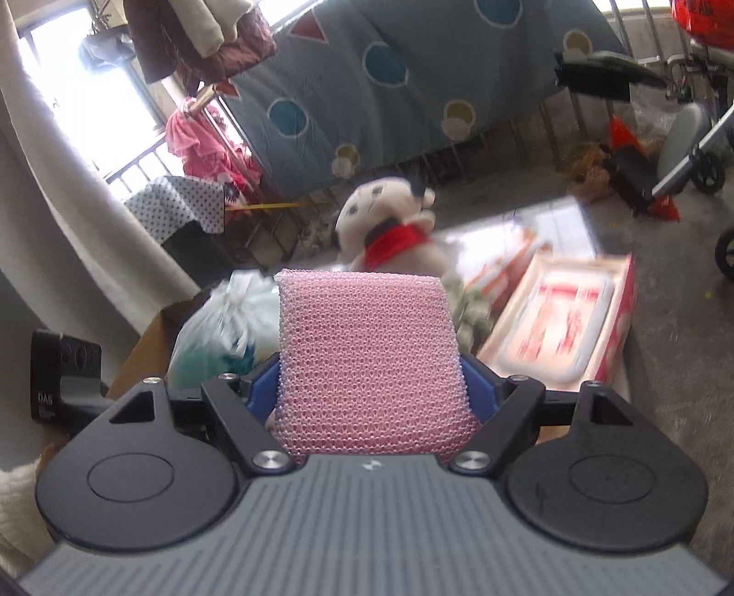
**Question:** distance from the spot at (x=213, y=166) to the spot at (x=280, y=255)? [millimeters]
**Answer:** About 707 mm

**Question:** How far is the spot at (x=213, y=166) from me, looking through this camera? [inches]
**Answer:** About 71.3 in

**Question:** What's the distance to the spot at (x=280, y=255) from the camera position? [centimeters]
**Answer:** About 195.7 cm

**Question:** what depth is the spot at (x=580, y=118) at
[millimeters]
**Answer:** About 1153 mm

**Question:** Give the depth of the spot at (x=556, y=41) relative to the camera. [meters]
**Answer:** About 0.928 m

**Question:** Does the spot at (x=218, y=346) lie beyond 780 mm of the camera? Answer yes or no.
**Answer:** No

